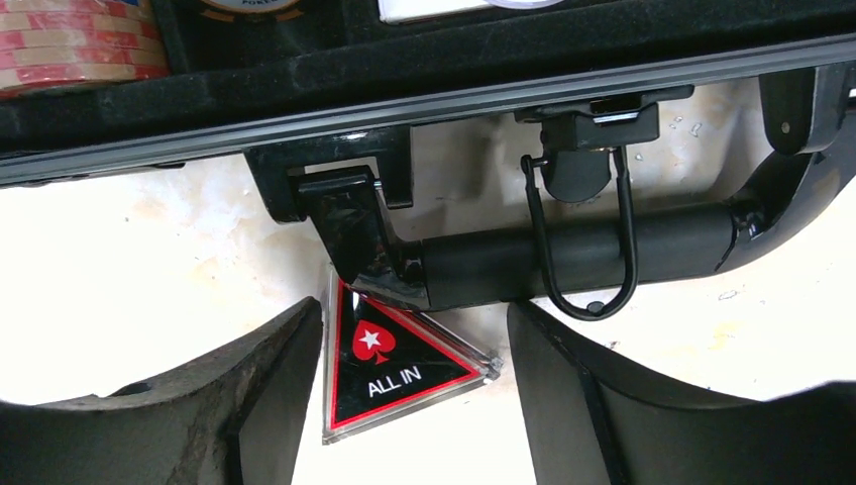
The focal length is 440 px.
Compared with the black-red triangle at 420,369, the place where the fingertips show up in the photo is higher.
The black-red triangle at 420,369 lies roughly 2 cm from the fingertips.
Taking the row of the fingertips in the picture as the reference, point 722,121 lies above it.
